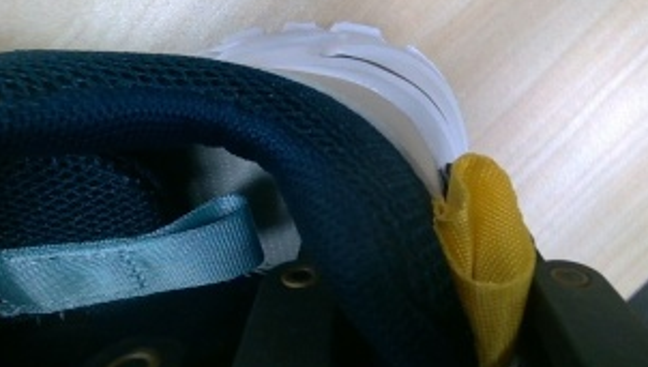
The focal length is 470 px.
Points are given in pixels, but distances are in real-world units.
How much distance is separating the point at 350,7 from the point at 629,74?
11.3 centimetres

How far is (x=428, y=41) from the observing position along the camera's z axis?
162mm

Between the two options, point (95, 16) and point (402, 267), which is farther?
point (95, 16)

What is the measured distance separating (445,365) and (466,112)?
12.1cm

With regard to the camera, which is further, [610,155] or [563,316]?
[610,155]

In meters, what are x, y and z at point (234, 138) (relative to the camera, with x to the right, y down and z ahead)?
(-0.014, -0.007, 0.074)

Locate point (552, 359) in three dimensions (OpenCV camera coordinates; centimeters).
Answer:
(3.2, 2.4, 6.2)

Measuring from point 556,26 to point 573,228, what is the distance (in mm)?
83

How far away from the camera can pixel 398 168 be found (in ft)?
0.247

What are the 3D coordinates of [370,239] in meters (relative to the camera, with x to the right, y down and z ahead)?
(0.007, 0.008, 0.068)

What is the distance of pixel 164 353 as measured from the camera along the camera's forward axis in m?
0.063

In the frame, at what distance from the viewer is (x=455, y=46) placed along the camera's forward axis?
6.44 inches

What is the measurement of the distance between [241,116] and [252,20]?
95 mm

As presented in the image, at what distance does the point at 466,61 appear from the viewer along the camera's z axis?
166 millimetres

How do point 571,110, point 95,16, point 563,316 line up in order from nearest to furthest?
point 563,316 → point 95,16 → point 571,110

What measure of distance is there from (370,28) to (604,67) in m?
0.093

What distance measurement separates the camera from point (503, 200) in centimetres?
8.1

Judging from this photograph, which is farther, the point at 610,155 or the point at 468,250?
the point at 610,155

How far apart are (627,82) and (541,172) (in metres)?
0.048

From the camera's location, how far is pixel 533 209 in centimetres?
18.4

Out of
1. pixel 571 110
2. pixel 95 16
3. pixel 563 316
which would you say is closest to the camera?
pixel 563 316

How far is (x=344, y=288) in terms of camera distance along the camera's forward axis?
69 millimetres

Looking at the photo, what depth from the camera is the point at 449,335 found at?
0.069m
